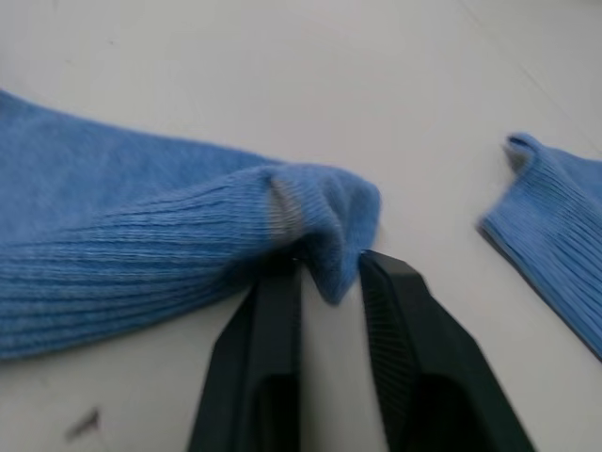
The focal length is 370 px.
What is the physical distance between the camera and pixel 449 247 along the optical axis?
121 millimetres

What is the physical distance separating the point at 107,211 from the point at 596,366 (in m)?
0.146

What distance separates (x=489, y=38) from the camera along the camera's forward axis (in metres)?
0.207

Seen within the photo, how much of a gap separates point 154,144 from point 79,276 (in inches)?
1.87

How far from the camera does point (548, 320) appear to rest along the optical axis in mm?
116

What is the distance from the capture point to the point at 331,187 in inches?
3.53

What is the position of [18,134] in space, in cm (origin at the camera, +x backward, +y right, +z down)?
(-9.8, -7.6, -2.5)

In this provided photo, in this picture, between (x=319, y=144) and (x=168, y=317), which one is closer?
(x=168, y=317)

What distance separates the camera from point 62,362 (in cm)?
7.4

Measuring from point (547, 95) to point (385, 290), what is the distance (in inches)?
7.11

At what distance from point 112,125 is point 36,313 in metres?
0.059

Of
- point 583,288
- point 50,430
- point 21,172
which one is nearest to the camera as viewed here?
point 50,430

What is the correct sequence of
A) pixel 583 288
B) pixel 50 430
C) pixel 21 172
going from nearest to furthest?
pixel 50 430 < pixel 21 172 < pixel 583 288

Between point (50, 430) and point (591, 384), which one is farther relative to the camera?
point (591, 384)

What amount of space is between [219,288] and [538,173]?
131mm

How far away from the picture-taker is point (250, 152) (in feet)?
0.381

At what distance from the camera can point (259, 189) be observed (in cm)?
8.1

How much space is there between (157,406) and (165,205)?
4.3 centimetres

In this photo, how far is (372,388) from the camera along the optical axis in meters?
0.084

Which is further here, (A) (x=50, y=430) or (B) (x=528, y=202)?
(B) (x=528, y=202)

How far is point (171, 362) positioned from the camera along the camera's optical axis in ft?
0.260

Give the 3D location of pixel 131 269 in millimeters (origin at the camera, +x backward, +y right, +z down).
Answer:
(-76, -35, 9)

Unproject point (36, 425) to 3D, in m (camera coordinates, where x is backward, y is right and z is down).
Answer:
(-0.070, -0.050, 0.038)
